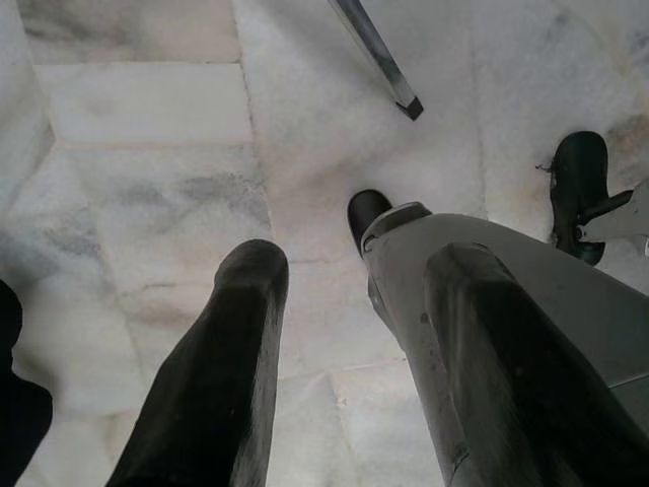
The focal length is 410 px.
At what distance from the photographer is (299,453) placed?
2.242 ft

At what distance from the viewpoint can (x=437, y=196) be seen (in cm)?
57.8

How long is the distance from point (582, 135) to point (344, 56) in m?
0.335

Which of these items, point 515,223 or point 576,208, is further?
point 515,223

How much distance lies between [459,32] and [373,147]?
185 mm

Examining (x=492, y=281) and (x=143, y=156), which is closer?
(x=492, y=281)

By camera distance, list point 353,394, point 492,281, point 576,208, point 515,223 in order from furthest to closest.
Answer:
point 353,394 → point 515,223 → point 576,208 → point 492,281

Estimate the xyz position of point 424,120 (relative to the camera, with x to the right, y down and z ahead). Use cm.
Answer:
(13.7, -17.4, 55.6)

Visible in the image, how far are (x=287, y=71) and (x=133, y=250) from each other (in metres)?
0.349

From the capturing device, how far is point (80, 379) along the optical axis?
0.673 m

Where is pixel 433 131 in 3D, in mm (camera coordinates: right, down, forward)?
(150, -160, 558)

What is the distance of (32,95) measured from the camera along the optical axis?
57.9cm

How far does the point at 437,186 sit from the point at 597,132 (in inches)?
8.95

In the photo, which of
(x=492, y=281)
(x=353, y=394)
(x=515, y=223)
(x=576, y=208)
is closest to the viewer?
(x=492, y=281)

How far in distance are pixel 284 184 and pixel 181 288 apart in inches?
9.01

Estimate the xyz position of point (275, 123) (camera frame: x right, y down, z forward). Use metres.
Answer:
(-0.068, -0.173, 0.567)

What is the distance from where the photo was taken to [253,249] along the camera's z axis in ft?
0.312

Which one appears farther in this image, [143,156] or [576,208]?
[143,156]

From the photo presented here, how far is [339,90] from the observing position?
552 millimetres

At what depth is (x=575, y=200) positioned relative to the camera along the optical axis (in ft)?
1.709

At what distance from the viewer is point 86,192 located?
60.4 cm

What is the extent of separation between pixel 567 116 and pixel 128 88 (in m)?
0.608

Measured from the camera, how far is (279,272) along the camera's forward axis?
90 mm
